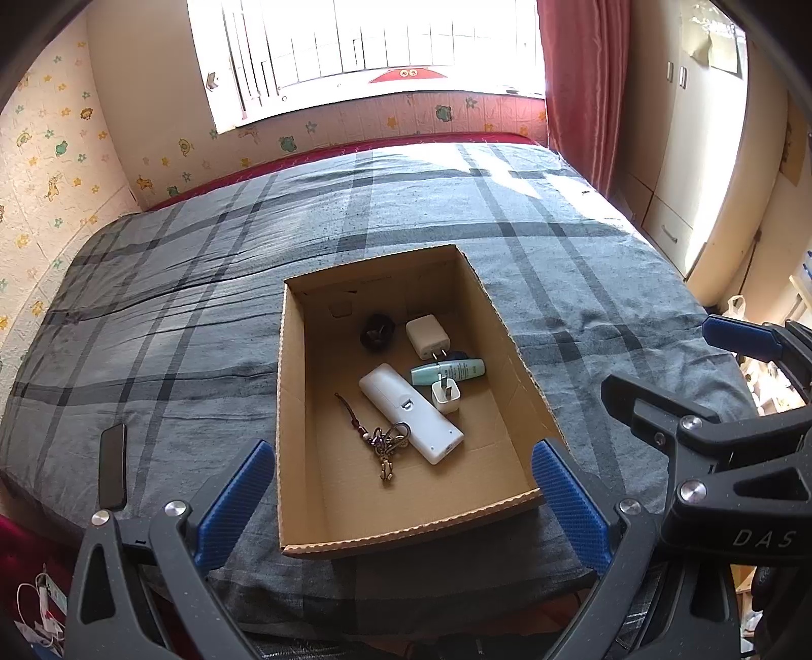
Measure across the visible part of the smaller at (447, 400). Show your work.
Actual size ≈ 4.0 cm
Edges: (438, 380), (453, 412)
Apparent size = √((453 − 438)² + (412 − 380)²) = 35 px
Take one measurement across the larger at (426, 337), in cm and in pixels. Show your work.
Actual size ≈ 4.5 cm
Edges: (412, 344), (443, 329)
Apparent size = √((443 − 412)² + (344 − 329)²) = 34 px
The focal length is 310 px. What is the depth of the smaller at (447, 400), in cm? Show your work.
Distance = focal length × actual size / apparent size = 310 × 4.0 / 35 = 35.4 cm
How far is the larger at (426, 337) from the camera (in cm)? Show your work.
Distance = focal length × actual size / apparent size = 310 × 4.5 / 34 = 41.0 cm
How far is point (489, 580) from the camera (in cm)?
23.2
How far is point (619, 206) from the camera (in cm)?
113.8
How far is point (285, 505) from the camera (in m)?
0.198
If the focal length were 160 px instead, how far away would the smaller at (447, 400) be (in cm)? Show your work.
Distance = focal length × actual size / apparent size = 160 × 4.0 / 35 = 18.3 cm
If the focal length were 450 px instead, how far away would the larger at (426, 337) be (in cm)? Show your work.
Distance = focal length × actual size / apparent size = 450 × 4.5 / 34 = 59.6 cm
